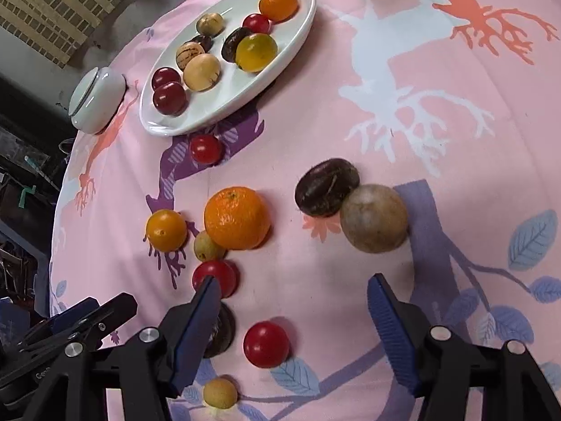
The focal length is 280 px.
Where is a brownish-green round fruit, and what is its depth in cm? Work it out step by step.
Location: (372, 216)
Edges: (374, 184), (374, 253)
Size in pixels = 253 - 184 = 69 px
Real size: about 3.9 cm
Depth = focal length * real size / size in pixels = 280 * 3.9 / 69 = 15.8 cm
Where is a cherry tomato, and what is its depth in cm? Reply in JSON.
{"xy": [267, 344], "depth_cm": 15.8}
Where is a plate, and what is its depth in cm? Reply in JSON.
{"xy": [237, 6], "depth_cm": 31.3}
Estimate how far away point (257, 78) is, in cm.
21.0
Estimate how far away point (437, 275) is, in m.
0.147
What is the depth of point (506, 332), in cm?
11.6
